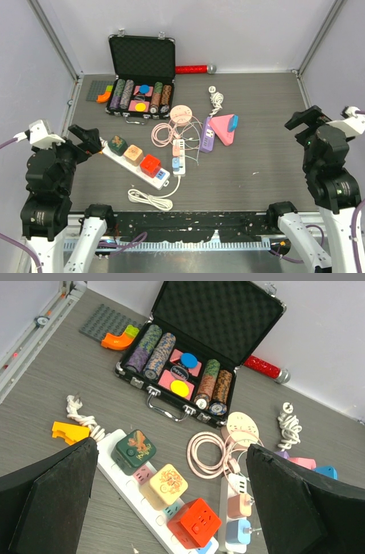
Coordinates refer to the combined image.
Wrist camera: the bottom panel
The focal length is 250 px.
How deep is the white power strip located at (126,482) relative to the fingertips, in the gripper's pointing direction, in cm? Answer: 11.8 centimetres
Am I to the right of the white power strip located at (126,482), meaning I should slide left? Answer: yep
